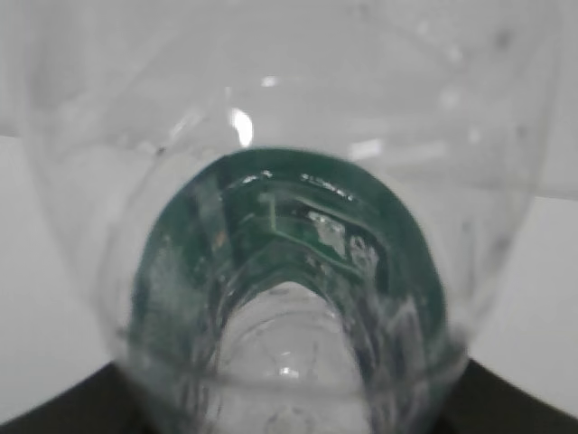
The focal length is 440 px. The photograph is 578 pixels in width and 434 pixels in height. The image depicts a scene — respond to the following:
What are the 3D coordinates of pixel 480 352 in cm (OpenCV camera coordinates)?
(11.0, 8.8, 26.1)

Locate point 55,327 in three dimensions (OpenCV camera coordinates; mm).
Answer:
(-131, 71, 249)

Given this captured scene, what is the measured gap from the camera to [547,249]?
34.7cm

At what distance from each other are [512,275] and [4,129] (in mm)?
467

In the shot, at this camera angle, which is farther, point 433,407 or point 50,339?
point 50,339

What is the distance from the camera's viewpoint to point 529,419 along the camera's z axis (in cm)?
6.0

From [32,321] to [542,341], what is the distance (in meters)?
0.299

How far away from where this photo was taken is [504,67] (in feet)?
1.199

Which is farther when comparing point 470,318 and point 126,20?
point 126,20

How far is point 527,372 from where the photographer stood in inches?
9.93

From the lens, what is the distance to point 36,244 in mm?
302

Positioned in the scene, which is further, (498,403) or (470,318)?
(470,318)

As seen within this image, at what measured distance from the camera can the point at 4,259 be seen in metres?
0.289

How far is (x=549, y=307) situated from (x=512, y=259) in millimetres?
48

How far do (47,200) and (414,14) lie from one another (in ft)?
1.044

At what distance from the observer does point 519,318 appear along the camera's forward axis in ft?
0.934

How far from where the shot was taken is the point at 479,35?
35.8 centimetres

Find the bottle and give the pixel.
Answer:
(289, 227)
